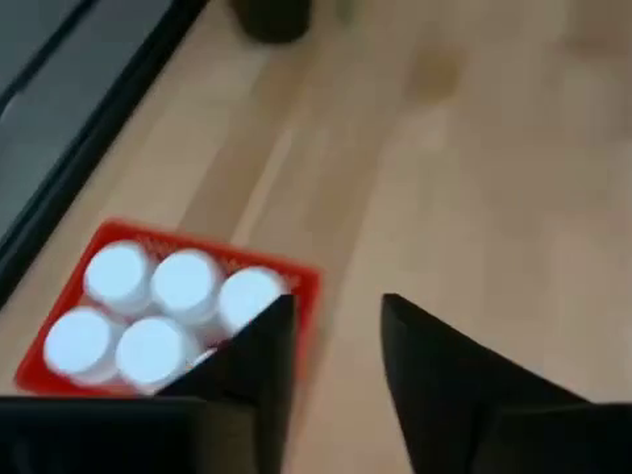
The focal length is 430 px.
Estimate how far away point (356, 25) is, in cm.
43.8
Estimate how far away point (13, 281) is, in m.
0.32
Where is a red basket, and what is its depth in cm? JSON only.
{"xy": [37, 381], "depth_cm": 23.3}
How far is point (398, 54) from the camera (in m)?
0.41
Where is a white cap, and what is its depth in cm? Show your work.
Pixel: (254, 287)
Edges: (220, 316), (272, 271)
Apparent size = √((272 - 220)² + (316 - 271)²) = 69 px
True size ≈ 3.6 cm
Depth = focal length · true size / apparent size = 430 · 3.6 / 69 = 22.4 cm
